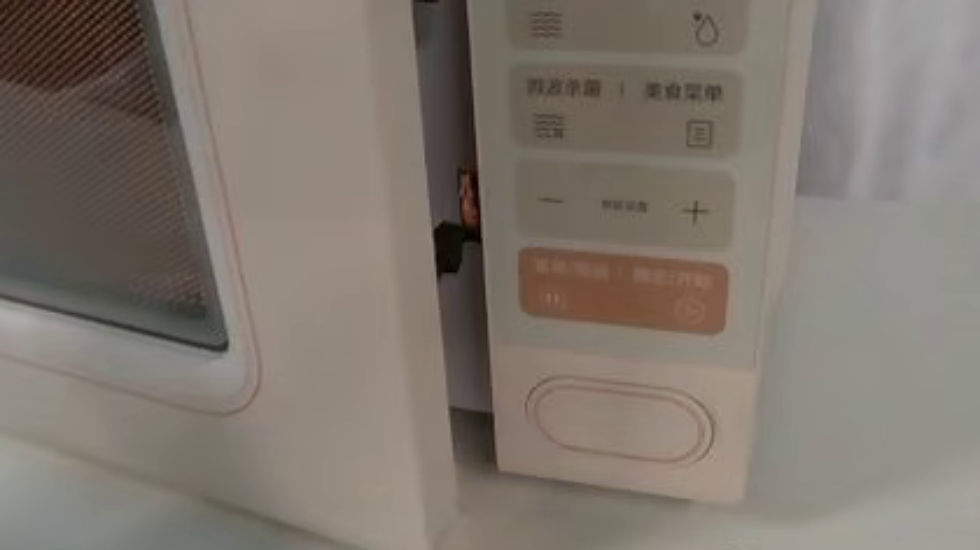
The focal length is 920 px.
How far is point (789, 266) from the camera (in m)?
0.438
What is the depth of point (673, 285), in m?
0.251
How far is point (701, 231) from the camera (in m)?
0.241
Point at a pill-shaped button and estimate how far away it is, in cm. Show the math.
Location: (621, 420)
Opposite edges: (527, 410), (713, 430)
Size in pixels = √((713 - 527)² + (430 - 410)²) = 187 px
True size ≈ 5.6 cm
Distance = focal length · true size / size in pixels = 920 · 5.6 / 187 = 27.6 cm
